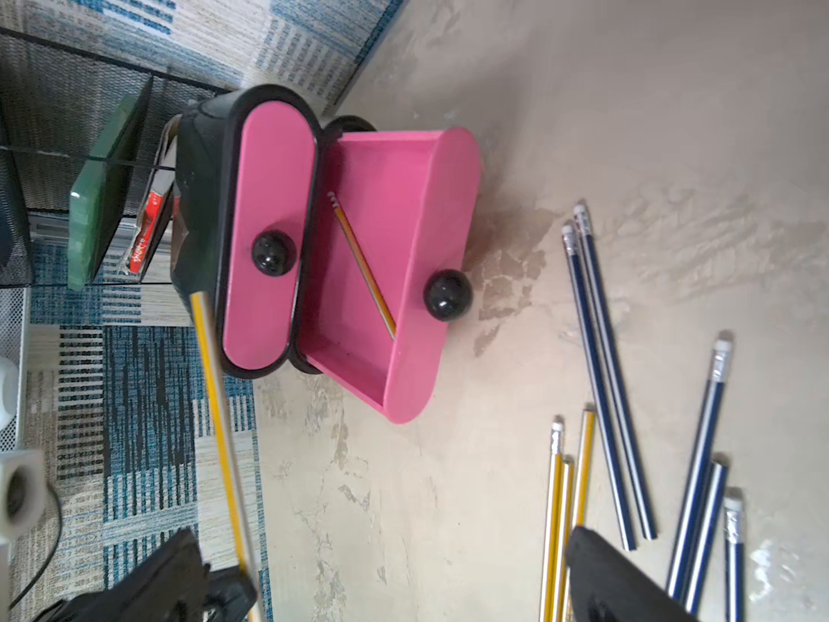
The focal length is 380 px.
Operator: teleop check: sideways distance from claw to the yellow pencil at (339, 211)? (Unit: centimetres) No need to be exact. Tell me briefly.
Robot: Probably 4 centimetres left.
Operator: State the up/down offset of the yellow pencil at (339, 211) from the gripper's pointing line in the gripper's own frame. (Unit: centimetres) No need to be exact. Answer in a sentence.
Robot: I'd say 3 centimetres up.
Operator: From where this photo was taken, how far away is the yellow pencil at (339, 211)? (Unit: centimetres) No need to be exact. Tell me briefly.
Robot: 34 centimetres, roughly.
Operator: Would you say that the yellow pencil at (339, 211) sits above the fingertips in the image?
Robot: Yes.
